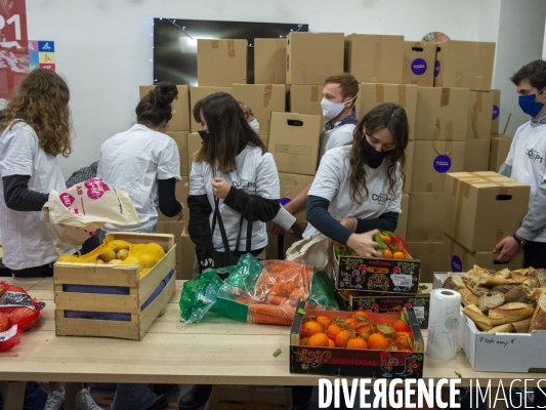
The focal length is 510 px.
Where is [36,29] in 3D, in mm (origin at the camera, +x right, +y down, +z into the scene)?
(-2050, -1522, 4445)

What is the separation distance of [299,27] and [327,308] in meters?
3.48

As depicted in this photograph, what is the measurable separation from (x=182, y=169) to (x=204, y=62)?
788mm

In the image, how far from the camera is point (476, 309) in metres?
1.54

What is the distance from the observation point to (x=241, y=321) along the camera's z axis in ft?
5.65

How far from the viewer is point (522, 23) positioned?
4.28 m

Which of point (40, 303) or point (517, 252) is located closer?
point (40, 303)

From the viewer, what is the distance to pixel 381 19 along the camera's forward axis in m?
4.66

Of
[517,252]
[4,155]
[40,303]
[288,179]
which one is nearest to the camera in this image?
[40,303]

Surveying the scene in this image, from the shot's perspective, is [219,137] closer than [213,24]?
Yes

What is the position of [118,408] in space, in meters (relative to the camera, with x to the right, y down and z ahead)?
(-0.64, 0.85, 2.13)

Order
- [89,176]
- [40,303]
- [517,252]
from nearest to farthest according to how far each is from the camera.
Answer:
1. [40,303]
2. [517,252]
3. [89,176]

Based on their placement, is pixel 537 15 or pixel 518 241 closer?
pixel 518 241

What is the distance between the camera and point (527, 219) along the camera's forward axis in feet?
7.61

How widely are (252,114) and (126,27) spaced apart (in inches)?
79.3

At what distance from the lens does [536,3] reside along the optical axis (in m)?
4.25

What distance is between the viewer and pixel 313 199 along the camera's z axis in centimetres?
198

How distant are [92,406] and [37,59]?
329 cm

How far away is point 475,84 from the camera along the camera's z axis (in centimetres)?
354

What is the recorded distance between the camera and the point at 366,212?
6.85 ft

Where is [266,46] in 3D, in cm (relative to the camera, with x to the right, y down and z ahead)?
(-4, -108, 350)

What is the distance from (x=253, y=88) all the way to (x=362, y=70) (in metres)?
0.72

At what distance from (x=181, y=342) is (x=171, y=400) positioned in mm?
1163
